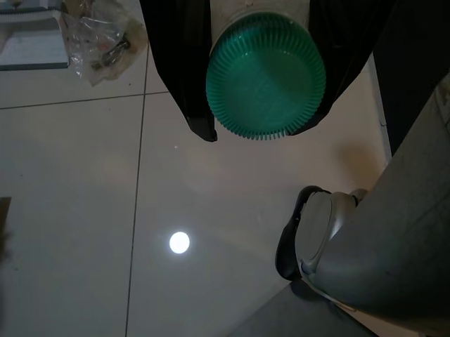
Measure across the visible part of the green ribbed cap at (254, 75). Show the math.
True size ≈ 2.8 cm
Edge pixels: (206, 75), (325, 75)
Size in the image = 325 − 206 = 119 px
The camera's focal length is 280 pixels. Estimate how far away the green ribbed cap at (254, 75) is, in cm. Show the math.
Depth = focal length × true size ÷ size in the image = 280 × 2.8 ÷ 119 = 6.6 cm
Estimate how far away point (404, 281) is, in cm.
13.3
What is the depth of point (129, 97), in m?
0.634
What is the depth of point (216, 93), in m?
0.070
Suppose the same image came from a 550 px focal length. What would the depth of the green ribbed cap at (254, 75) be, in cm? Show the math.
Depth = focal length × true size ÷ size in the image = 550 × 2.8 ÷ 119 = 12.9 cm
